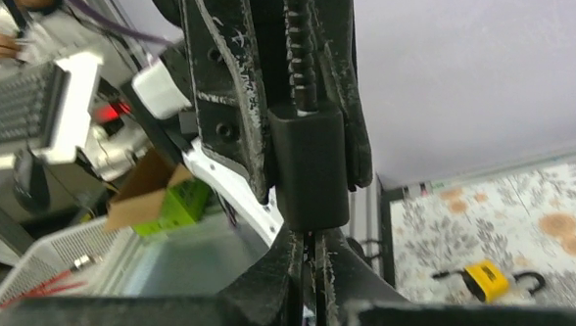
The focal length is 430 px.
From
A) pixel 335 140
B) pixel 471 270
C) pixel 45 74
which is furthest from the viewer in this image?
pixel 45 74

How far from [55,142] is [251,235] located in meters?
0.362

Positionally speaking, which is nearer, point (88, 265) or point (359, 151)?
point (359, 151)

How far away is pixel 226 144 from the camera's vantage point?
175 millimetres

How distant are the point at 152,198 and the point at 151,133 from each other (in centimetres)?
36.2

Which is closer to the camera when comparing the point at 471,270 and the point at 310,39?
the point at 310,39

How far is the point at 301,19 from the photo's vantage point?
0.110m

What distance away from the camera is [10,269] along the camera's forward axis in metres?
2.357

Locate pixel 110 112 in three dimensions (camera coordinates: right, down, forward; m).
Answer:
(-0.315, -0.090, 0.771)

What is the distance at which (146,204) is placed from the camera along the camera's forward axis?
0.860 m

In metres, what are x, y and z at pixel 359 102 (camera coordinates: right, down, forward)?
(0.021, -0.018, 0.124)

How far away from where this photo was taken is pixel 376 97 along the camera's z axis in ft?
2.345

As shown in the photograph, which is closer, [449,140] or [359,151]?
[359,151]

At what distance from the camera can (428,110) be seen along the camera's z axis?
27.99 inches

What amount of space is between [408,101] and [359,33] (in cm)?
14.5

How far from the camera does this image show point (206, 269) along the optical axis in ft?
2.570

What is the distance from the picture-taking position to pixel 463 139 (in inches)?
28.75

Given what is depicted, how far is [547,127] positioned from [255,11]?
70.5 cm

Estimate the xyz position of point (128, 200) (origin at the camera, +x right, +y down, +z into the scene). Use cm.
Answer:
(-32.1, 7.6, 87.6)

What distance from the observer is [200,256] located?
0.824 metres

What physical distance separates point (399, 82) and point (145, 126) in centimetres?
40.3

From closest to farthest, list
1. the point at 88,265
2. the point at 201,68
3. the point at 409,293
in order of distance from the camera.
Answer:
the point at 201,68, the point at 409,293, the point at 88,265

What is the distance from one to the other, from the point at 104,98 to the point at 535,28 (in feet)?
2.310
